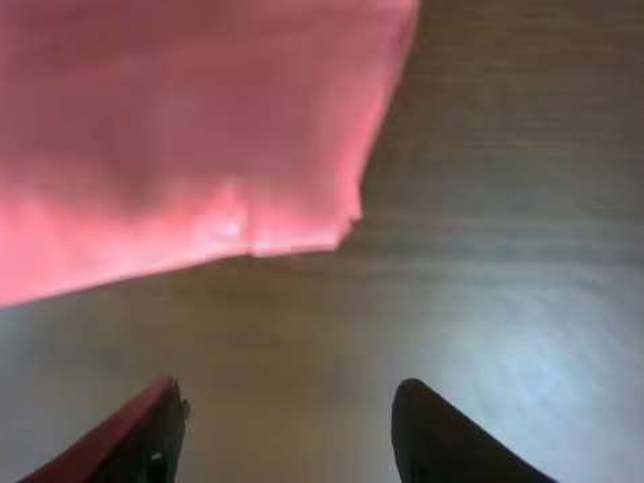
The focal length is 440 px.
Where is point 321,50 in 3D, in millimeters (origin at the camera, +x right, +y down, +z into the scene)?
(0, -59, 135)

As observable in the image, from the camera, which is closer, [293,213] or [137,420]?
[137,420]

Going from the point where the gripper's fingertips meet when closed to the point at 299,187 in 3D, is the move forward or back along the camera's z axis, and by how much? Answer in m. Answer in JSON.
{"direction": "forward", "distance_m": 0.056}

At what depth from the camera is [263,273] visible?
0.539ft

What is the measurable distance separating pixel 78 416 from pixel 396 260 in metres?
0.167

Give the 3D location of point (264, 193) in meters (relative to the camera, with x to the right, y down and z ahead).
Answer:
(-0.020, -0.017, 0.152)

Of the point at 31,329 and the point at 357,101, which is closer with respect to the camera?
the point at 357,101

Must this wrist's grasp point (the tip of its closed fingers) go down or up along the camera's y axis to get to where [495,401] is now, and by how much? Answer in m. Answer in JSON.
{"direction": "down", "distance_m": 0.028}

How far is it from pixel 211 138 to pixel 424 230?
0.080 metres

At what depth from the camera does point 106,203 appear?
0.157m

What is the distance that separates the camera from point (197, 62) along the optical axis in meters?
0.139

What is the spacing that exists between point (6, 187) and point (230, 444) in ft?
0.473

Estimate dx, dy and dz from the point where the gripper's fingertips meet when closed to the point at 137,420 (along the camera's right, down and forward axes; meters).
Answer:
(-0.022, -0.005, -0.026)

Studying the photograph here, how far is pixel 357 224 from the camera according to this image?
0.155 m

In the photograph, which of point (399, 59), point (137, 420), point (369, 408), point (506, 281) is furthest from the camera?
point (369, 408)

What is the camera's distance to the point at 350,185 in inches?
5.90

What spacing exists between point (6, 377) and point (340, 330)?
0.161 metres

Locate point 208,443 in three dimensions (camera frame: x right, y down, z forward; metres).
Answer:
(-0.052, 0.093, 0.197)

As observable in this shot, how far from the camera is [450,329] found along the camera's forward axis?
167 millimetres

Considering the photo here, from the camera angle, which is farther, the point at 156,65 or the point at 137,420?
the point at 156,65

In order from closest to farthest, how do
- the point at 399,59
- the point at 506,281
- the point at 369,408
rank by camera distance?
the point at 399,59, the point at 506,281, the point at 369,408

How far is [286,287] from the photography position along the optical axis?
16.6cm

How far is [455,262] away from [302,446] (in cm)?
10.6

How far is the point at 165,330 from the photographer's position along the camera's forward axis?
0.177 metres

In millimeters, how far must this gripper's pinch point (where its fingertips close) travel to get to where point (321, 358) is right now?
82

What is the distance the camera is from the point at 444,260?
157mm
